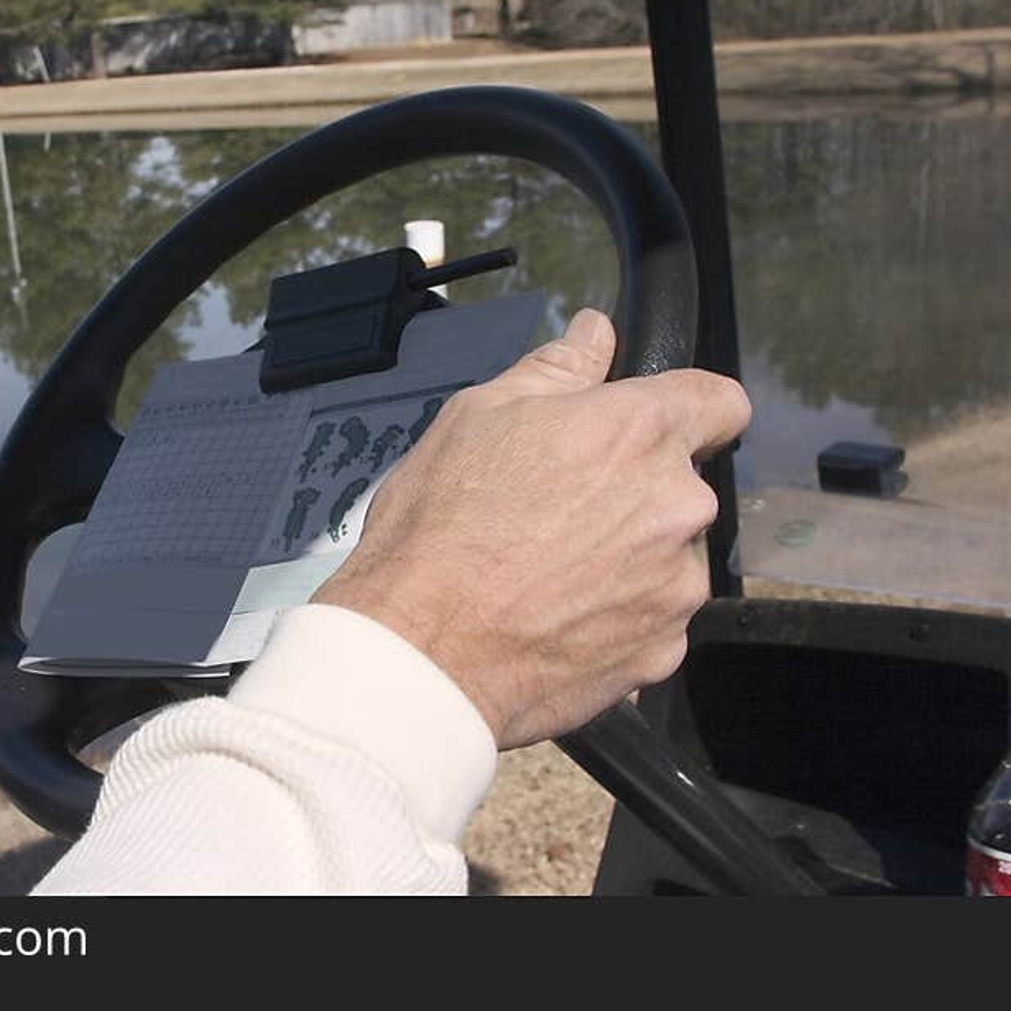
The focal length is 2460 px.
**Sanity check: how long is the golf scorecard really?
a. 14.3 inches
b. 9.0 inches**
b

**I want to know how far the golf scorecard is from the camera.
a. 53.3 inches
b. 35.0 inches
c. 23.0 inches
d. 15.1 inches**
b

